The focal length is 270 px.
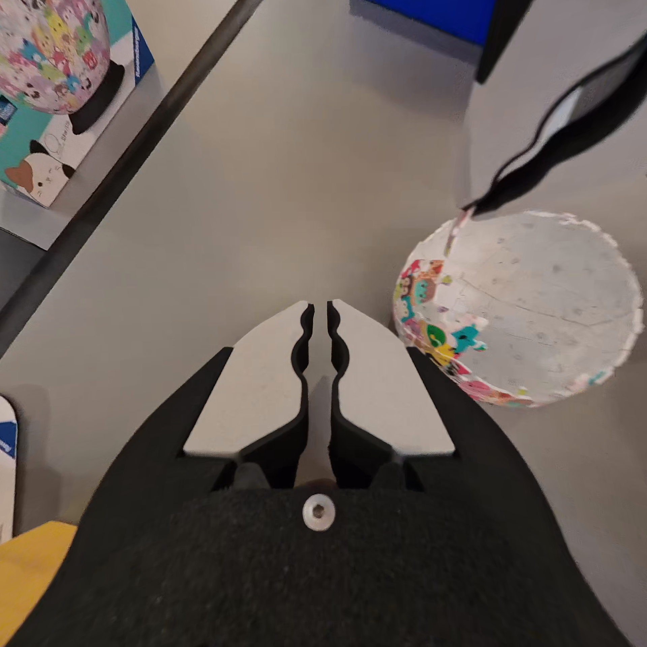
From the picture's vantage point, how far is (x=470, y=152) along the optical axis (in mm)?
101

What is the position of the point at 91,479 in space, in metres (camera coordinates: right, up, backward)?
(-0.183, -0.123, -0.214)

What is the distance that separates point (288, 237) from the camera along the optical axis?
259 mm

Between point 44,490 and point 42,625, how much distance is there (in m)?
0.259

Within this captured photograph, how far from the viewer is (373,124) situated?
0.286 meters

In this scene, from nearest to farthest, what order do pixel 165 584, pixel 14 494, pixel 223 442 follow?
pixel 165 584 < pixel 223 442 < pixel 14 494

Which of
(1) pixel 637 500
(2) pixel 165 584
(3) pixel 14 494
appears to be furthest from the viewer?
(1) pixel 637 500

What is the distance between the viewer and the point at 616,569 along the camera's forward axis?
22.1cm

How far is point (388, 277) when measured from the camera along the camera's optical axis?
25.7 cm

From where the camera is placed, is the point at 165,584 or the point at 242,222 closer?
the point at 165,584

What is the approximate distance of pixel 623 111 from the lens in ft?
0.247

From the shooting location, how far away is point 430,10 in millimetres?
297

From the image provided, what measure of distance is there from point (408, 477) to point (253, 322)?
20.3cm

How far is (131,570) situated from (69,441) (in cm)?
25.4

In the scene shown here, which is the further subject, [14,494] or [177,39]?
[177,39]

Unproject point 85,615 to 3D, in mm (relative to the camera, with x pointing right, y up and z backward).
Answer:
(-33, -41, -38)

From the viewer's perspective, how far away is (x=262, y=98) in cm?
28.4

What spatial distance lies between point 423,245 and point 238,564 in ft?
0.557

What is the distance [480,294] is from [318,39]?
351 mm

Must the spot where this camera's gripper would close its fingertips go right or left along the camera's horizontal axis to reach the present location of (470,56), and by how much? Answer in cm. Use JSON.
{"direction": "right", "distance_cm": 16.8}

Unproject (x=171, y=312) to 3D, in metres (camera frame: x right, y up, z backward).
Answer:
(-0.135, 0.009, -0.241)

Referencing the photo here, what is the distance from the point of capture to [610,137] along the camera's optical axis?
0.257 ft

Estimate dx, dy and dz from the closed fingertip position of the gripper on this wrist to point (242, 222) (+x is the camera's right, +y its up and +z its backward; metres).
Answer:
(-0.076, 0.086, -0.116)

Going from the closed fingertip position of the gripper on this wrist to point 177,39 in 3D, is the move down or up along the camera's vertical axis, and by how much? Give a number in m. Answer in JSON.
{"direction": "up", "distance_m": 0.295}

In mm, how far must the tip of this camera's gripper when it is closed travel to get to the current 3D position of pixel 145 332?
181

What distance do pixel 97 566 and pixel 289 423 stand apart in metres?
0.041

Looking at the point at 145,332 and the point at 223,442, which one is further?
the point at 145,332
